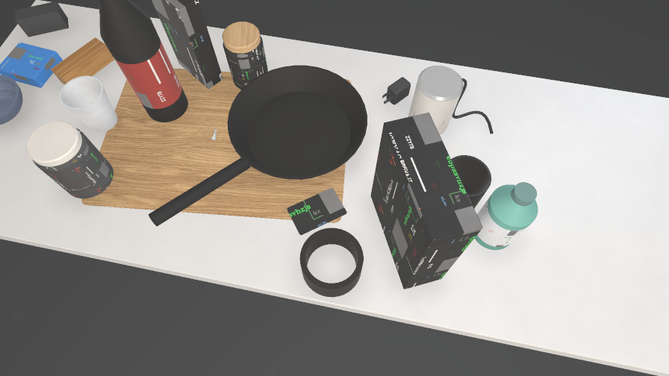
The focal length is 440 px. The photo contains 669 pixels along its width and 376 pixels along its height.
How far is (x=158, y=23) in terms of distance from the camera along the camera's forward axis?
920 mm

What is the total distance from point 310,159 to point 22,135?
0.522 meters

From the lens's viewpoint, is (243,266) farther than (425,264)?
Yes

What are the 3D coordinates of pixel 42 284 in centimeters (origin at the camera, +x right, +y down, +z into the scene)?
(-85.7, 28.3, 128.6)

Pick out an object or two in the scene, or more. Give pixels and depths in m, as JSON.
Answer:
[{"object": "jar", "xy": [69, 159], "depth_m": 0.642}, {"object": "block", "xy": [83, 61], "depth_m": 0.823}]

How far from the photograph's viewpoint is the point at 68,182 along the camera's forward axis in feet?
2.213

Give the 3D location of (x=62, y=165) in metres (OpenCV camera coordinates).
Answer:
(-0.398, -0.032, 0.642)

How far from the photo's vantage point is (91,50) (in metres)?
0.836

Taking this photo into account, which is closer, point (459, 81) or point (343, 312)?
point (459, 81)

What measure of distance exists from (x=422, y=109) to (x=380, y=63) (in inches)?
7.56

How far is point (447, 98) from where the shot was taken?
69.7 centimetres

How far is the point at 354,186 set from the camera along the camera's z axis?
2.448 feet

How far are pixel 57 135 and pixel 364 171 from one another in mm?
476

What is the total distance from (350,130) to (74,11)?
659mm

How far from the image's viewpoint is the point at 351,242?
0.653 meters

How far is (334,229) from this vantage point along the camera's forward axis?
65.8 cm

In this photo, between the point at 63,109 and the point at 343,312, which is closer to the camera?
the point at 63,109

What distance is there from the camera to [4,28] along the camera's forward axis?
176.0cm
